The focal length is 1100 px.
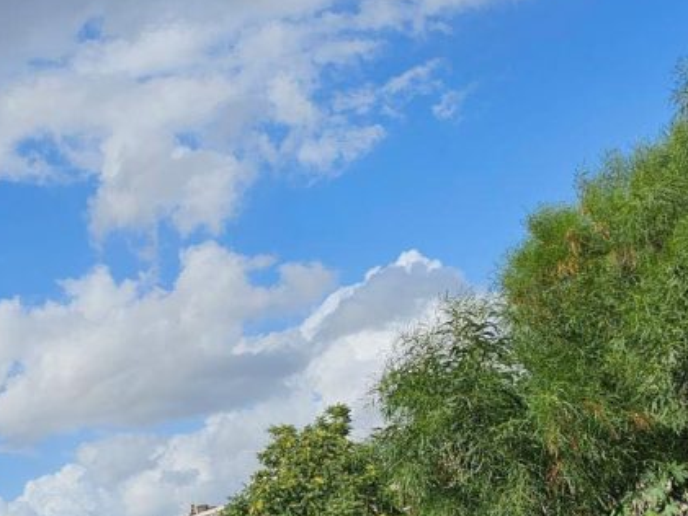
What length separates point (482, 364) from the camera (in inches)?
516

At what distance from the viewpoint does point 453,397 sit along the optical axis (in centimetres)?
1260

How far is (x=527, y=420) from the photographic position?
12.2 metres

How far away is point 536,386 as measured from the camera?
1241cm

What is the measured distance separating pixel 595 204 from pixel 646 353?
3672 mm

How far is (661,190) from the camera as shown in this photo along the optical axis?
13.5 m

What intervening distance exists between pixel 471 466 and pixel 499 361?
4.50ft

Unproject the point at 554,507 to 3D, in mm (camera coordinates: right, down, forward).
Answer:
(2239, 2698, 12088)

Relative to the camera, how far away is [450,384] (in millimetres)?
12819

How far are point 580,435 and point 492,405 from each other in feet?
3.49

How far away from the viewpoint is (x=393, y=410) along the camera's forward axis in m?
13.2

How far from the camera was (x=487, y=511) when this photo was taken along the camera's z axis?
12.2 m

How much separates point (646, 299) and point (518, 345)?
176 centimetres

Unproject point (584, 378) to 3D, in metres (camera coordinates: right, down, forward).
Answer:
(2.53, 1.32, 12.24)

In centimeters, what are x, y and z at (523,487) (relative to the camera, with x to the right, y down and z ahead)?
(190, 247, 1198)

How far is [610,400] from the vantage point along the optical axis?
39.3 ft
